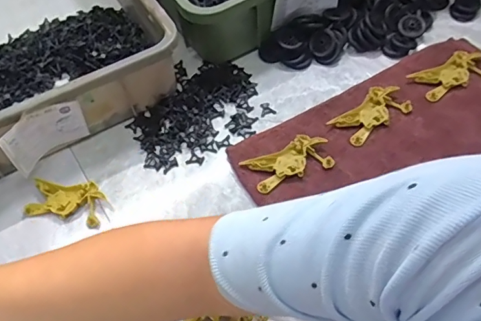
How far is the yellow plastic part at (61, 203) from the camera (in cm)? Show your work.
Edge pixels: (37, 188), (109, 202)
Actual span ≈ 9.0 cm
Span in pixels = √((109 - 37)² + (202 - 188)²) = 73 px
Focal length ≈ 450 px
Distance from the camera = focal length × actual span / span in pixels = 450 × 9.0 / 73 = 55.5 cm
